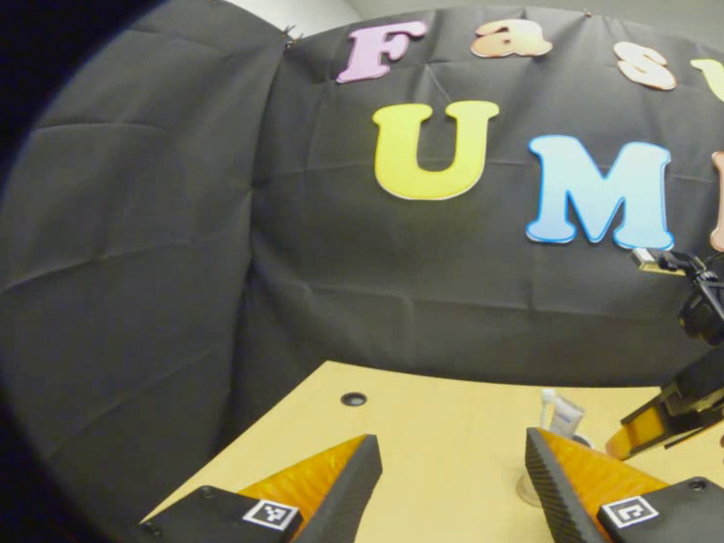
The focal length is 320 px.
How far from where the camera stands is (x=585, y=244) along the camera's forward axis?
63.4 cm

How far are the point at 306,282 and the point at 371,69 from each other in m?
0.871

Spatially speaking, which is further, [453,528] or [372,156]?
[372,156]

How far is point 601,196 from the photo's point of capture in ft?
1.991

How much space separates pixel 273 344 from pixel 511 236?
3.009ft

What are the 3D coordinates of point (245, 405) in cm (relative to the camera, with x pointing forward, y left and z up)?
(113.0, 52.0, -58.6)

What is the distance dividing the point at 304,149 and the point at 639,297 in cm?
115.5

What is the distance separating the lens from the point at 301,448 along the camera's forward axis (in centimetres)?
49.7

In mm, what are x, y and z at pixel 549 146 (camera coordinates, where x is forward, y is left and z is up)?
(664, -463, 394)

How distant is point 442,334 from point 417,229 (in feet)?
1.106

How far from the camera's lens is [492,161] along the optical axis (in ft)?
2.429

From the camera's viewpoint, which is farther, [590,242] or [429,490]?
[590,242]

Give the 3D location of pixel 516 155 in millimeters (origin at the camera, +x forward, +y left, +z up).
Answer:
(711, -383, 362)

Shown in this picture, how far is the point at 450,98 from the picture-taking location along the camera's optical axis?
2.584 ft

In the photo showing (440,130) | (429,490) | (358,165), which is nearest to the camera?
(429,490)

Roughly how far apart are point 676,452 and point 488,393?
0.485m

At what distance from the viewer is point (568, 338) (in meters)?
0.666

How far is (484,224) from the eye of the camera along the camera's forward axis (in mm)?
759

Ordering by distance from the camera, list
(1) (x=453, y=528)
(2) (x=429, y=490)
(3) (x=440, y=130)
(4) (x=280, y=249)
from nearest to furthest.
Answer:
(1) (x=453, y=528) < (2) (x=429, y=490) < (3) (x=440, y=130) < (4) (x=280, y=249)

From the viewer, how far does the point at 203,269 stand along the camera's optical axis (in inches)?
38.57

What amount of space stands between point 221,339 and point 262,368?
240 mm

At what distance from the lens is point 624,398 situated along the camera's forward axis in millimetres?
515

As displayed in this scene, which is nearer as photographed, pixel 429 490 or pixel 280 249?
pixel 429 490
